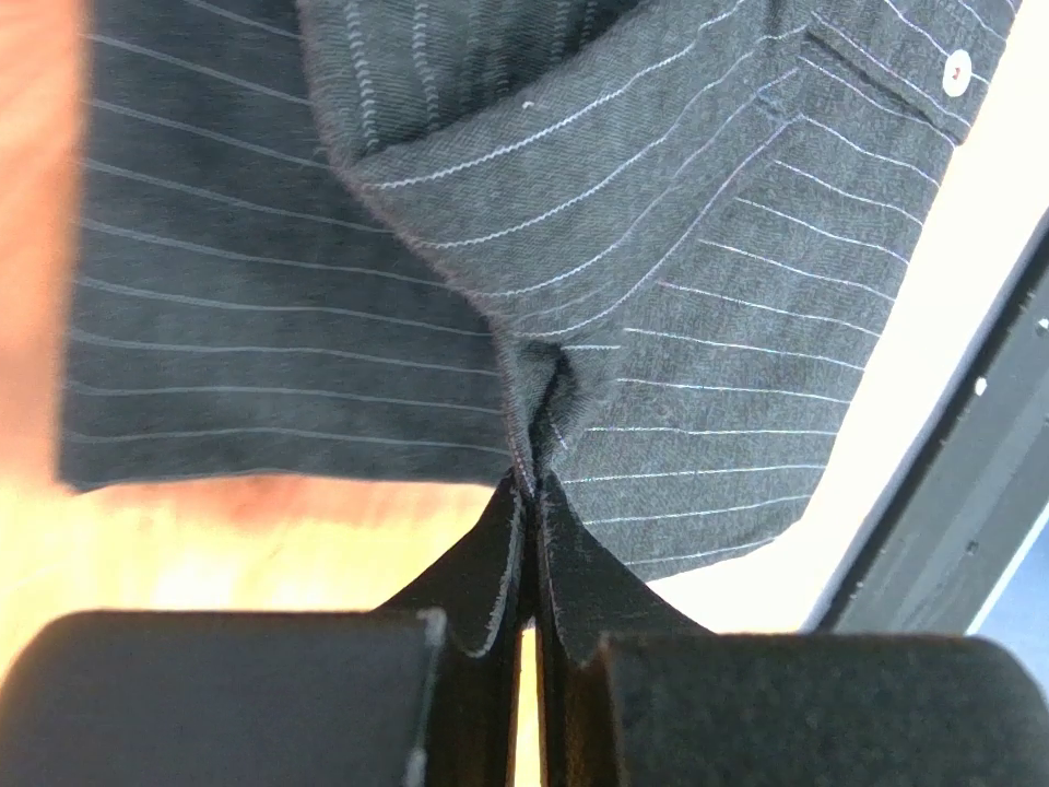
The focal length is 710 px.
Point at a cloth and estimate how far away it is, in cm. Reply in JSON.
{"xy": [498, 233], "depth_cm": 13.6}
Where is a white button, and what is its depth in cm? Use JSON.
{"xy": [959, 61], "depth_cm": 20.9}
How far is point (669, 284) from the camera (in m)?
0.184
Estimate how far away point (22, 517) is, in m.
0.177
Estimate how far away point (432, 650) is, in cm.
3.5
